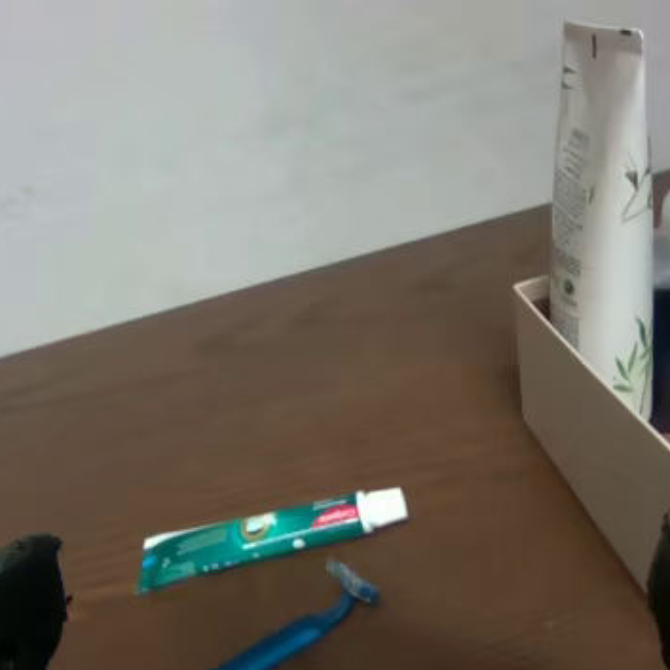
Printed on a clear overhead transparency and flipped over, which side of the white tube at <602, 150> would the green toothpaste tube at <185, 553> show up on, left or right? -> Right.
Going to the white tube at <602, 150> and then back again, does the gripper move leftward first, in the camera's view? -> No.
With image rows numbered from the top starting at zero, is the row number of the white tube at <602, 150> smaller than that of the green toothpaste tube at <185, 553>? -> Yes.
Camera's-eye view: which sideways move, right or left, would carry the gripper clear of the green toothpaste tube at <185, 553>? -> Right.
